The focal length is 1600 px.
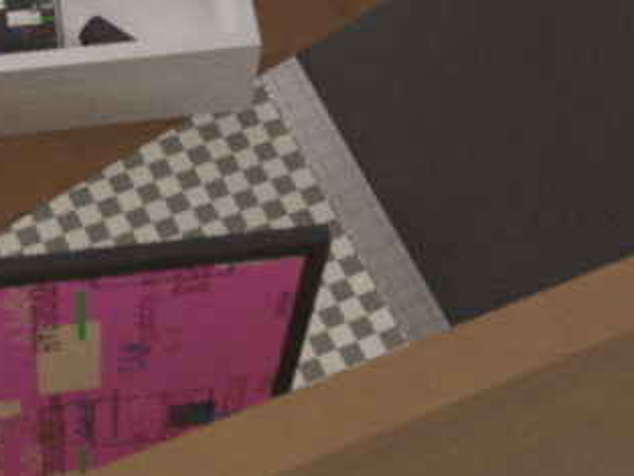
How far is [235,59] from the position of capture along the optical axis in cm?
104.3

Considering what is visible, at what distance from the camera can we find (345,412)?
0.436 metres

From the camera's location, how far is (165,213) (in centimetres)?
105.2

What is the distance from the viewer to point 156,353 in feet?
2.033

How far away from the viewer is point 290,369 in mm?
659

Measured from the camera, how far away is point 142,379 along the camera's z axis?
0.639m
